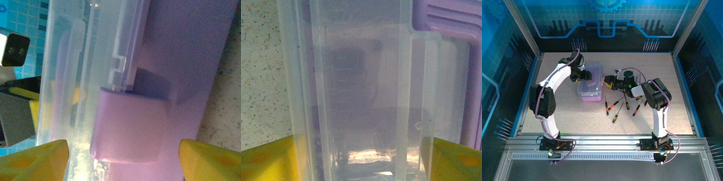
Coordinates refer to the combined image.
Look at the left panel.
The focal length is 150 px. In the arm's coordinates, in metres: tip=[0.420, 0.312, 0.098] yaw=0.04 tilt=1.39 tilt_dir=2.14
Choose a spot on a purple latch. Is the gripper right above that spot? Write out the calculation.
Purple latch: pixel (129, 126)
Spot straight below the gripper: (123, 146)
Error right in the image ≈ 0.008 m
Error up in the image ≈ 0.011 m
Image right, in the arm's axes = (cos(yaw), sin(yaw)) = (cos(0.04), sin(0.04)) = (0.999, 0.040)
Image up, in the arm's axes = (-sin(yaw), cos(yaw)) = (-0.040, 0.999)
Move = error right × image right + error up × image up = 0.008 × (0.999, 0.040) + 0.011 × (-0.040, 0.999) = (0.008, 0.011) m
Target = tip + move = (0.420, 0.312) + (0.008, 0.011) = (0.428, 0.323) m
Distance to move = √(0.008² + 0.011²) = 0.014 m
Lined up (within 0.02 m)? 0.014 < 0.02, so yes
